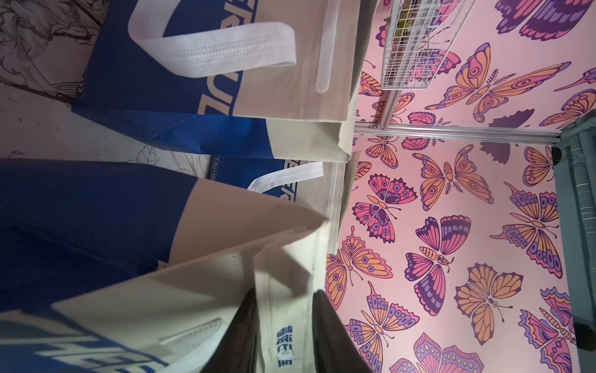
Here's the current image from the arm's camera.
gripper cam: up or down to line up with the bag near (172, 110)?
=> Up
What's the lateral misalignment of the bag near (172, 110) relative to the jaws?
=> 0.096 m to the left
distance camera the bag near (172, 110)
=> 0.176 m
